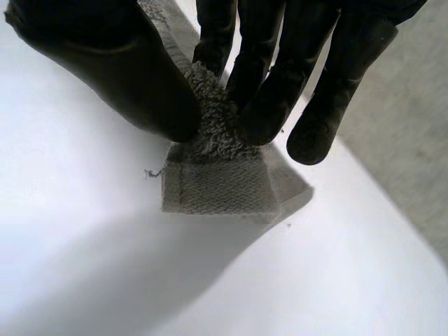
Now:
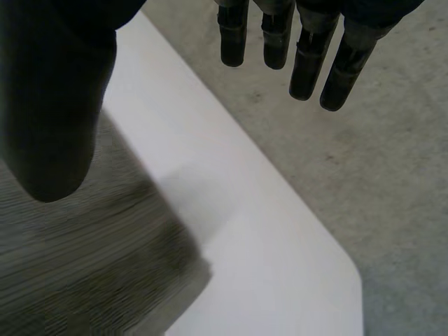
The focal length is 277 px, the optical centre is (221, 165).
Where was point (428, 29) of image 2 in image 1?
out of view
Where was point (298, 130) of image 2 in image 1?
[386, 125]
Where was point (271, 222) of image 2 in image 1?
[351, 213]
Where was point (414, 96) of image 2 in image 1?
out of view
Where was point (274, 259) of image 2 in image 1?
[353, 247]
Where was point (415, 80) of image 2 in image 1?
out of view
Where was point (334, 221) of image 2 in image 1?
[421, 221]
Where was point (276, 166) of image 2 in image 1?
[359, 161]
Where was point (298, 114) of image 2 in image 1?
[387, 108]
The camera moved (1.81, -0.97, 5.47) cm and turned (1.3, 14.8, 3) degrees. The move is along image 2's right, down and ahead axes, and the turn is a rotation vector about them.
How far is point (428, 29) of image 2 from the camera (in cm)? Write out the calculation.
In image 1: out of view, so can't triangulate
Depth by eye ≈ 45.3 cm
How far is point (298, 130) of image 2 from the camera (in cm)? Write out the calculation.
In image 1: (386, 125)
Lens distortion: small
Corrected for the turn = (386, 125) rotated by (-1.3, -14.8, -3) degrees = (298, 129)
Parallax in y = 129 - 130 = -1 px, too small to triangulate
Depth by eye ≈ 58.6 cm
